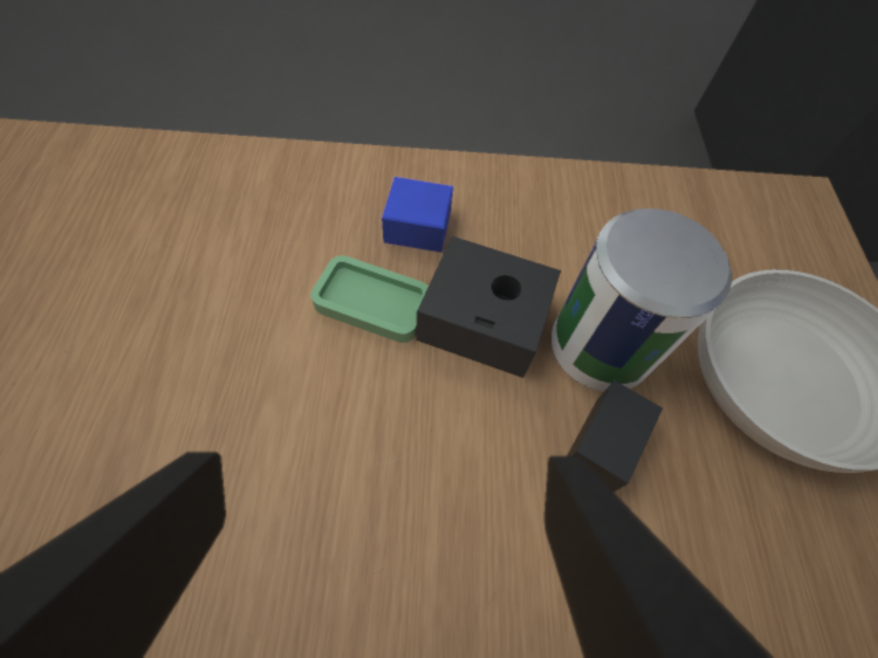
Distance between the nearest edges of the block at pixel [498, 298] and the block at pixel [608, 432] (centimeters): 5.0
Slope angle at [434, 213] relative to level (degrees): 0
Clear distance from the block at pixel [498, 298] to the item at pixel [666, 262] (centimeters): 0.9
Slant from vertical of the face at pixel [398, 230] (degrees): 0
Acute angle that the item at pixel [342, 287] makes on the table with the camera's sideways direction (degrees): 21
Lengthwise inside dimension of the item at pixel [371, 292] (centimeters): 7.0
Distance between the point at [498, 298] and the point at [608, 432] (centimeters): 10.9
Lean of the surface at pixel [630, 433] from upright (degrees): 90
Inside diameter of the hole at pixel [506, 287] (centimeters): 2.1
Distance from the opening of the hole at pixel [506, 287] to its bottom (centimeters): 2.5
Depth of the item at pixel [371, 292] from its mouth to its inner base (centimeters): 0.8
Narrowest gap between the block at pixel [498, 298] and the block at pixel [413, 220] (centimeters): 1.6
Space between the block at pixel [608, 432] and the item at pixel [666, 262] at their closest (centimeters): 0.4
